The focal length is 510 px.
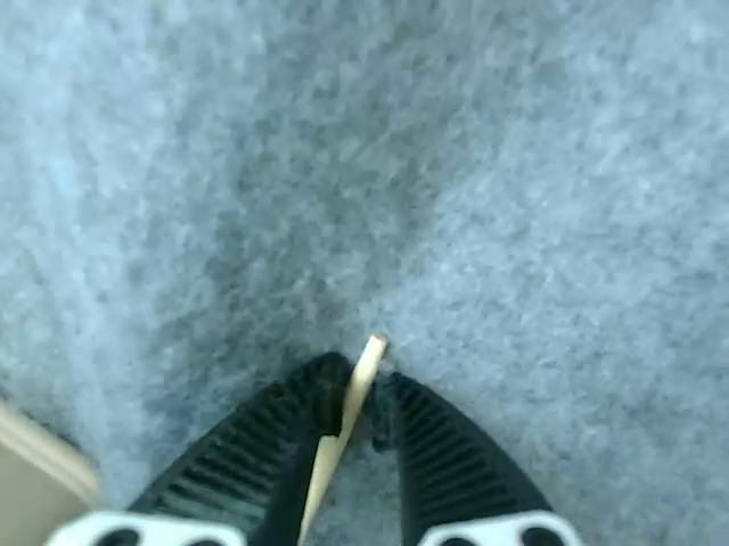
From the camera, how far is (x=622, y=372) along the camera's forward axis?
0.108m

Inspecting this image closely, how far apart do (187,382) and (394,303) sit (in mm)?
54

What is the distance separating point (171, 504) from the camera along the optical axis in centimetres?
7.9

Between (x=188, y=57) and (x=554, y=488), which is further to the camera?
(x=554, y=488)

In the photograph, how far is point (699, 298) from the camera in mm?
102

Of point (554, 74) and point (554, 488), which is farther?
point (554, 488)

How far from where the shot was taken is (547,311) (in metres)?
0.106

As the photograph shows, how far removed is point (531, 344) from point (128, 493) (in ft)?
0.355

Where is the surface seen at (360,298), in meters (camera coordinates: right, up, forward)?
(-0.004, -0.005, 0.110)

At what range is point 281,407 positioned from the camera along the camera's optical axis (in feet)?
0.333

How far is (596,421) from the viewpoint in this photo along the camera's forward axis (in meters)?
0.112

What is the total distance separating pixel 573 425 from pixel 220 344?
0.081 meters

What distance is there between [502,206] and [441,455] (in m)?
0.048

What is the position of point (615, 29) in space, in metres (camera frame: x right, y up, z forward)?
(0.041, 0.043, 0.090)

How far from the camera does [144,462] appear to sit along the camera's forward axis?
0.130 m

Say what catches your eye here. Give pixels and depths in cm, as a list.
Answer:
- chopstick (366, 362): 11.3 cm

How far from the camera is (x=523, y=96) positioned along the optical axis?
0.310 feet
